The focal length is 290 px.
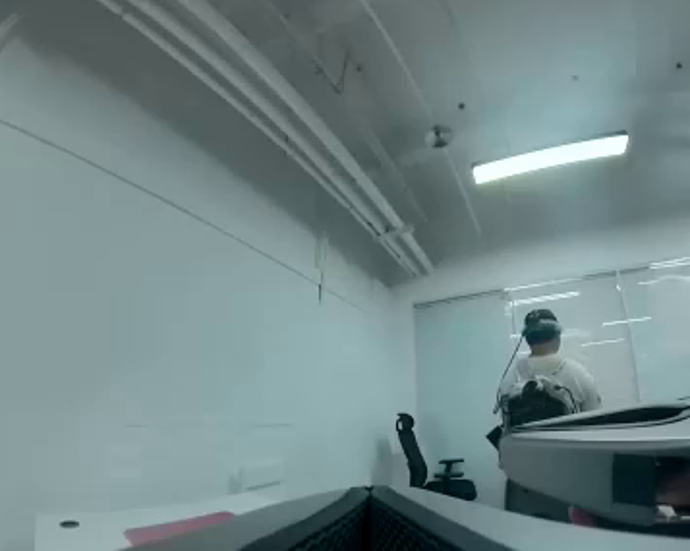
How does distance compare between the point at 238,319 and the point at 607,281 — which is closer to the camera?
the point at 238,319

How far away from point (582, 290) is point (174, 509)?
3.407 metres

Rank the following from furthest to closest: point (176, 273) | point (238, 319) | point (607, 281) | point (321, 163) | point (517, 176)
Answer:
point (517, 176) → point (607, 281) → point (321, 163) → point (238, 319) → point (176, 273)

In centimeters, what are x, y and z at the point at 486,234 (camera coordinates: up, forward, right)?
(49.4, 307.8, 153.1)

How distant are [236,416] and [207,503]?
480mm

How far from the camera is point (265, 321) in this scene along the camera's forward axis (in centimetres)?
169.3

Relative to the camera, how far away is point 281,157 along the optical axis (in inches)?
88.97

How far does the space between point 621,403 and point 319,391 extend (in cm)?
265.4

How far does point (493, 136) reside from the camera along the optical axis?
2.515 m

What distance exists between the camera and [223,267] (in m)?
1.543

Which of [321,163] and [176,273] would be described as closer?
[176,273]

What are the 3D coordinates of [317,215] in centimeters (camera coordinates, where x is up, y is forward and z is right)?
(50.8, 251.8, -22.7)

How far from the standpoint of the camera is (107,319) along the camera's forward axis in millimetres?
968

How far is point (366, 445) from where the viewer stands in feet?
7.266

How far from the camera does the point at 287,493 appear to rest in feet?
4.529

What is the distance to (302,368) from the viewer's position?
6.060 ft

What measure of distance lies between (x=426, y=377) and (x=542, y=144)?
2.603 meters

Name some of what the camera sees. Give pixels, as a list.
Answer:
- desk (107, 542)
